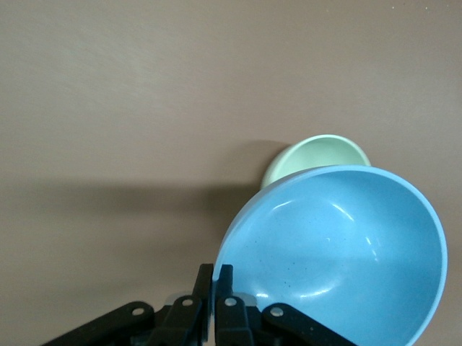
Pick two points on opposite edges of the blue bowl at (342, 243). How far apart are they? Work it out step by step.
Real span ~ 12.1 cm
Edge pixels: (241, 211), (444, 283)
Span in pixels = sqrt((444 - 241)**2 + (283 - 211)**2) = 215 px
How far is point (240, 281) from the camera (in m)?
0.171
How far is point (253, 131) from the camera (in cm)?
30.9
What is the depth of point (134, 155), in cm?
27.4
